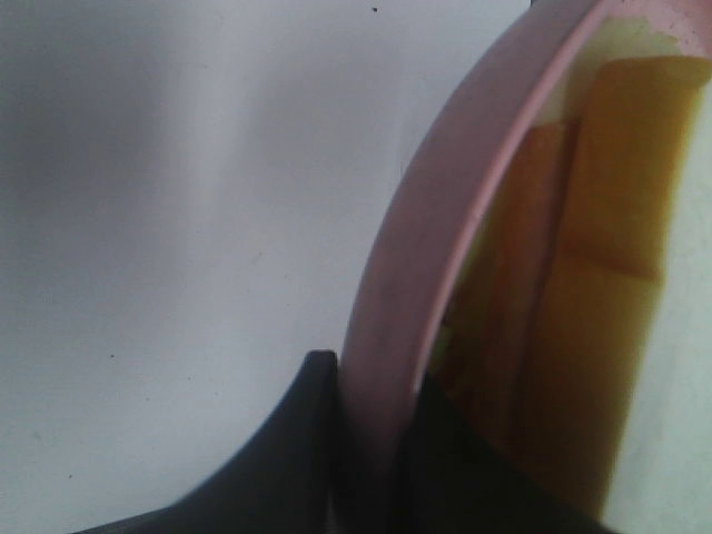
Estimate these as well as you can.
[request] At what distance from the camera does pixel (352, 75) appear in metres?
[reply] 0.28 metres
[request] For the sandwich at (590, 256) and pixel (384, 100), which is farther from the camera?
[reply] pixel (384, 100)
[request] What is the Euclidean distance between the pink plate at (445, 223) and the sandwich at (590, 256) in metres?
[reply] 0.04 metres
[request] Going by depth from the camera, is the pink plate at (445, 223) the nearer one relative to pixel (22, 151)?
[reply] yep
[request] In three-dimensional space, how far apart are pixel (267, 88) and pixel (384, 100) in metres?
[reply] 0.08 metres
